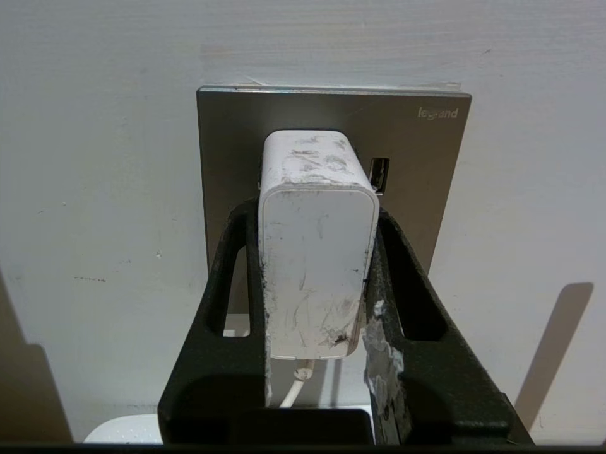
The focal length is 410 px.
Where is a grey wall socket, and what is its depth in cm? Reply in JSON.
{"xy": [401, 125], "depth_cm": 13.5}
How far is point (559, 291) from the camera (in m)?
0.176
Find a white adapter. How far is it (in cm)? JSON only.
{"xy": [319, 203], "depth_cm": 9.9}
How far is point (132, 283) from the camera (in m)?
0.169
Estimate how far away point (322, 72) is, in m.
0.133
